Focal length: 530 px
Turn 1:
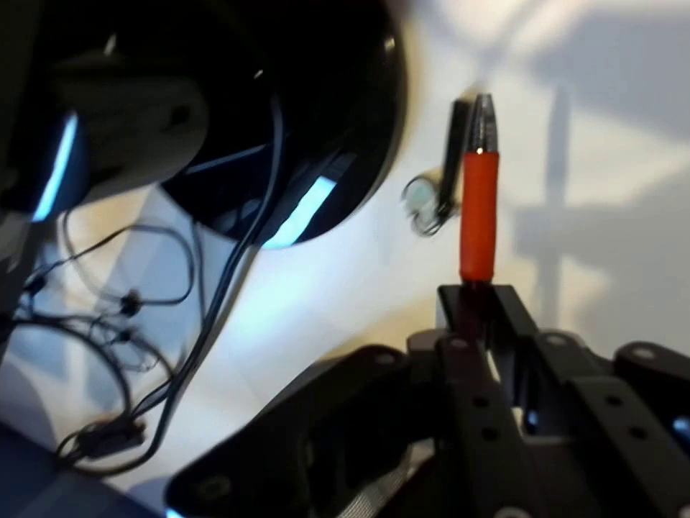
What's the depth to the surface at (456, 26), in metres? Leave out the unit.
0.278

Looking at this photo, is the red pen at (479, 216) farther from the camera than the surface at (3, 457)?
no

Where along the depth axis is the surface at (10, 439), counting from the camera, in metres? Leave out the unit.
0.581

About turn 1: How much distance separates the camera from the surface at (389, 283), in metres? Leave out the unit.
0.360

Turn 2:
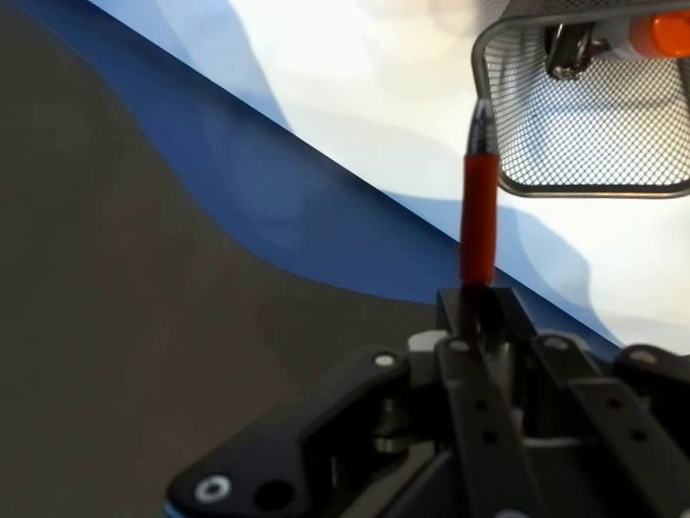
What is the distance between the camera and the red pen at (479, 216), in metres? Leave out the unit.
0.156

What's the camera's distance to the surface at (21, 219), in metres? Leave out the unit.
0.280

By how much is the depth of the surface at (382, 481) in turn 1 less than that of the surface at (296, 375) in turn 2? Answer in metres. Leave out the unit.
0.222

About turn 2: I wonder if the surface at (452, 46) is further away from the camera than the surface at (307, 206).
no

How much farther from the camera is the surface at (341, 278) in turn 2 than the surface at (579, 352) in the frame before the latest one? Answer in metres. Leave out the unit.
0.324

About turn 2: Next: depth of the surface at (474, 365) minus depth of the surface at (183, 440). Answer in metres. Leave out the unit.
-0.185

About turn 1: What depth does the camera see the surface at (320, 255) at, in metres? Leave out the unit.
0.374

